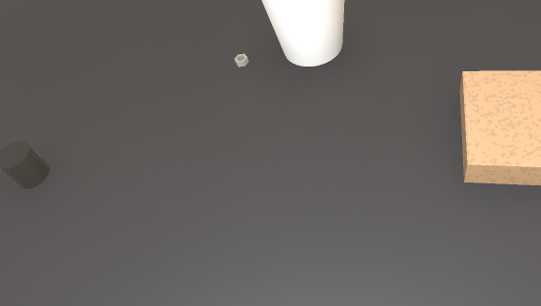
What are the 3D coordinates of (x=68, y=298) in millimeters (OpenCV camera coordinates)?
(-122, 88, 302)

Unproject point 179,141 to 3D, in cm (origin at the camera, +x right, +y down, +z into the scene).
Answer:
(-6.7, -0.9, 36.2)

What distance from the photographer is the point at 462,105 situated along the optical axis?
313 mm

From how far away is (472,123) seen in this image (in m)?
0.292

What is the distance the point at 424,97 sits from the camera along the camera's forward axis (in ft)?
1.112

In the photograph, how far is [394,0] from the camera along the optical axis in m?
0.410

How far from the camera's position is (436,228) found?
0.278 metres

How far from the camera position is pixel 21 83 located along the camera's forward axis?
445mm

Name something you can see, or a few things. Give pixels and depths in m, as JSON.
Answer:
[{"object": "cap", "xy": [22, 164], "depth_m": 0.347}, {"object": "nut", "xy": [241, 60], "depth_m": 0.403}, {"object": "cup", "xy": [306, 2], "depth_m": 0.325}, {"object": "box", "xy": [520, 128], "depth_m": 0.283}]

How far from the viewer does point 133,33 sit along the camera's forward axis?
457mm

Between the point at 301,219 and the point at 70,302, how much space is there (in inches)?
5.82

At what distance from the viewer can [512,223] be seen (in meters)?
0.270
